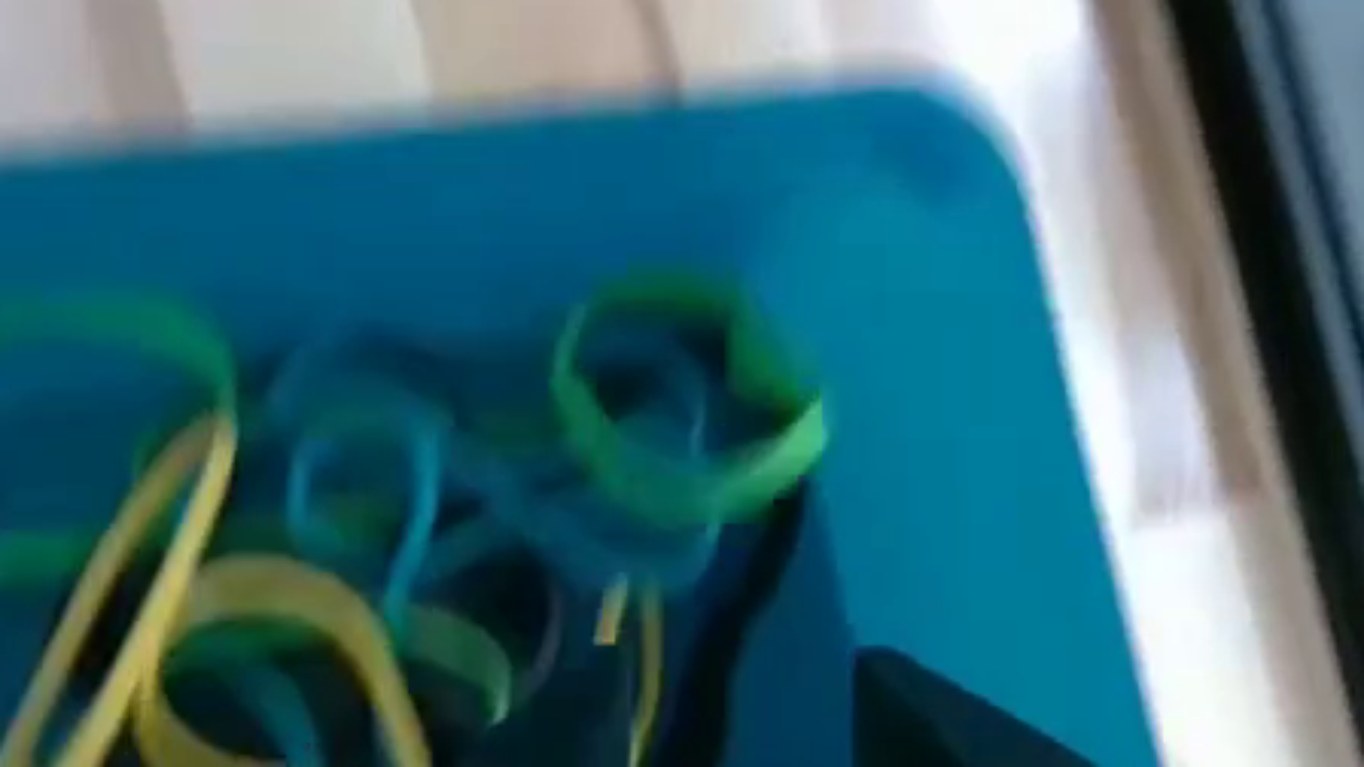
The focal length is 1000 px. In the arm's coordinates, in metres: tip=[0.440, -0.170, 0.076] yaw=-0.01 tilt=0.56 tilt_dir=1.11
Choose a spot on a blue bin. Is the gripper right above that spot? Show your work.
Blue bin: pixel (436, 232)
Spot straight below the gripper: (611, 687)
Offset right in the picture ≈ -0.037 m
Offset up in the picture ≈ 0.066 m
Picture right, in the arm's axes = (cos(yaw), sin(yaw)) = (cos(-0.01), sin(-0.01)) = (1.000, -0.010)
Picture up, in the arm's axes = (-sin(yaw), cos(yaw)) = (0.010, 1.000)
Move = offset right × picture right + offset up × picture up = -0.037 × (1.000, -0.010) + 0.066 × (0.010, 1.000) = (-0.036, 0.066) m
Goal = tip + move = (0.440, -0.170) + (-0.036, 0.066) = (0.404, -0.104) m
Distance to move = √((-0.036)² + 0.066²) = 0.075 m
Lined up (within 0.02 m)? 0.075 ≥ 0.02, so no
